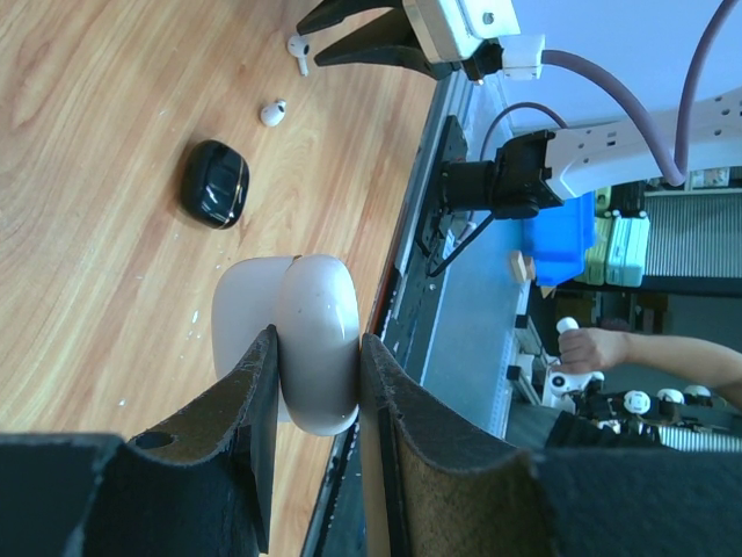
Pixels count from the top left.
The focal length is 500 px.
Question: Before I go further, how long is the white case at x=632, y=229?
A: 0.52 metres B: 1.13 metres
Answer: A

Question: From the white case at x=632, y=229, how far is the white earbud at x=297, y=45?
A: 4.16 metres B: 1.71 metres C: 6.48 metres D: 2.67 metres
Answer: A

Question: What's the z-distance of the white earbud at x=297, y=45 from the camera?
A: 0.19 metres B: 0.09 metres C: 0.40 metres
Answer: C

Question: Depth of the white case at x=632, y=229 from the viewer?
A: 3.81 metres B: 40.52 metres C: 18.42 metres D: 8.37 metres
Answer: A

